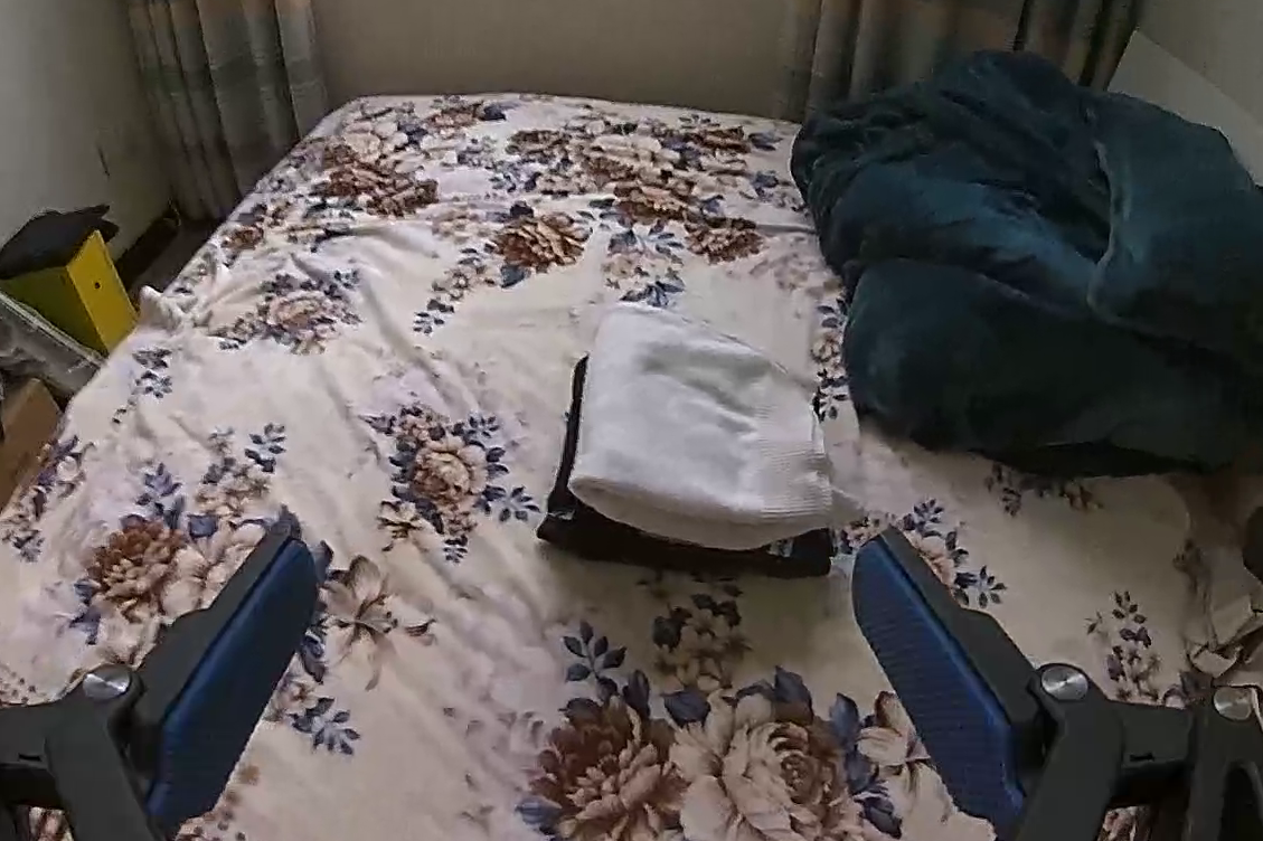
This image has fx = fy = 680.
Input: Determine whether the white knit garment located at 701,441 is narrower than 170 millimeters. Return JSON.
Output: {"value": false}
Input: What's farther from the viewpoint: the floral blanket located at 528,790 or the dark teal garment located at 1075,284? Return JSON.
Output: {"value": "dark teal garment"}
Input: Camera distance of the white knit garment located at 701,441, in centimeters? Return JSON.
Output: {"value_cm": 62.6}
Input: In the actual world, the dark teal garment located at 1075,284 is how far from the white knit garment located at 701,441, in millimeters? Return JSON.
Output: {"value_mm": 475}
